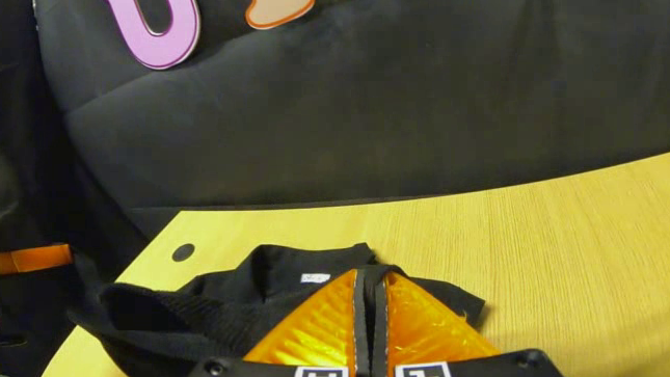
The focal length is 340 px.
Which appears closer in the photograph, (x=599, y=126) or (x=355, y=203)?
(x=599, y=126)

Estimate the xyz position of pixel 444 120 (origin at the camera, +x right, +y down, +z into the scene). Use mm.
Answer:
(159, -111, 473)

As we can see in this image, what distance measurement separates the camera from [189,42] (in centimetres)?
52.8

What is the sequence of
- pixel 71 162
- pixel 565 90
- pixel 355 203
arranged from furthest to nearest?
1. pixel 71 162
2. pixel 355 203
3. pixel 565 90

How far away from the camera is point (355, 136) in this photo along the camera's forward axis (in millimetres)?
539

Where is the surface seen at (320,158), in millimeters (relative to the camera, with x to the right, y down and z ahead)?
(-25, -59, 587)

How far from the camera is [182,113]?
0.632m

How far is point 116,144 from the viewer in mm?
769

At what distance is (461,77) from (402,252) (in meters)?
0.280

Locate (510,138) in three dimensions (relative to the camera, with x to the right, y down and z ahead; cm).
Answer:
(25.7, -7.9, 45.2)

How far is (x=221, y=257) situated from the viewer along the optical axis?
565 millimetres

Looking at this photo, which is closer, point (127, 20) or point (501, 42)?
point (501, 42)

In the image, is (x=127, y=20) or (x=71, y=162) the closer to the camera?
(x=127, y=20)

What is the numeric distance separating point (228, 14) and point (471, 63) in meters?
0.391

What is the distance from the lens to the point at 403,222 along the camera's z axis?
475mm

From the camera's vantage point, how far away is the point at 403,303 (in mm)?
116

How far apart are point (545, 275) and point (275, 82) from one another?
1.609 feet

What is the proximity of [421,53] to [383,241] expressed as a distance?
0.975 ft

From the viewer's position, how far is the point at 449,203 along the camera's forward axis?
46.6 centimetres

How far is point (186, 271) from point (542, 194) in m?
0.583

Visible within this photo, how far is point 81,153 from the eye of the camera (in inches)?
34.32

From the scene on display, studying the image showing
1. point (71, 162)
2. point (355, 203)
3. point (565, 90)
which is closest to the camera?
point (565, 90)

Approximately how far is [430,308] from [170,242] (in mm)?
689
